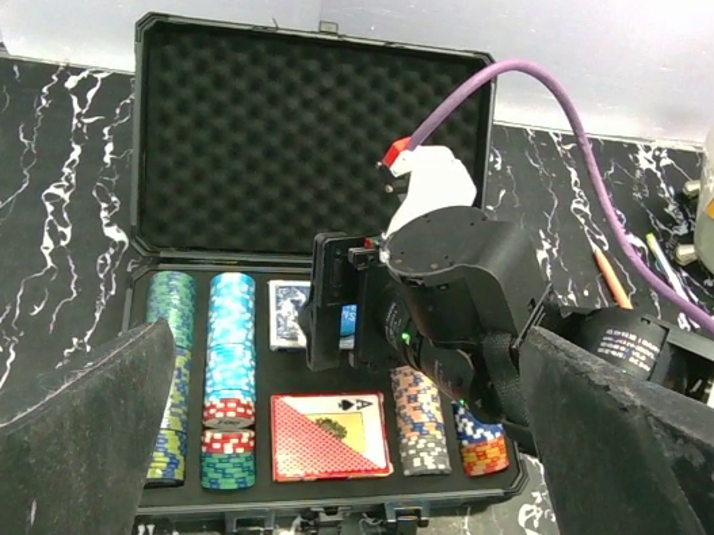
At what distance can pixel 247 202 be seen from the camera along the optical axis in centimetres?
54.8

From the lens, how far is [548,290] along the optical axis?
0.999 ft

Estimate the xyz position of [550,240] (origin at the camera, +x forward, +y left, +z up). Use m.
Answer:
(0.700, -0.231, 0.032)

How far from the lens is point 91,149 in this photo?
628 millimetres

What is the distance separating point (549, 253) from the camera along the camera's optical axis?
2.262 feet

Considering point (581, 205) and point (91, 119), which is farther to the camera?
point (581, 205)

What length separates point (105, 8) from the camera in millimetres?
655

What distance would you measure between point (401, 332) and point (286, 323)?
16.4 cm

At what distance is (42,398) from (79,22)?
2.321 ft

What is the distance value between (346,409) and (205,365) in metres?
0.120

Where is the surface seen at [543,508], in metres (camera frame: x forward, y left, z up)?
(0.528, -0.169, -0.217)

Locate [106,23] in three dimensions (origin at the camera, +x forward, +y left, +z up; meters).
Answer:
(0.670, 0.290, 0.283)

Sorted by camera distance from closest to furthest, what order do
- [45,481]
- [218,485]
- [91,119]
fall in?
[45,481], [218,485], [91,119]

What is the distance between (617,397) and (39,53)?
771 mm

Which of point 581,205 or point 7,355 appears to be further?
point 581,205

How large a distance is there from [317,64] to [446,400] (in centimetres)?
32.5

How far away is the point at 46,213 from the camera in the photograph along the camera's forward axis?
1.892ft

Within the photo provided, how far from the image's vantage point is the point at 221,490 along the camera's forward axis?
0.427 metres

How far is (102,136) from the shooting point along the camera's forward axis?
642 millimetres

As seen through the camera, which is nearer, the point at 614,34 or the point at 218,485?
the point at 218,485

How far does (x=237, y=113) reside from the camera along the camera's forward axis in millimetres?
535

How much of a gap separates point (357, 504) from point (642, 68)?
65.7cm

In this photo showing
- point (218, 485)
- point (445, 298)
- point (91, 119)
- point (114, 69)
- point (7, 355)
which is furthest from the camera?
point (114, 69)
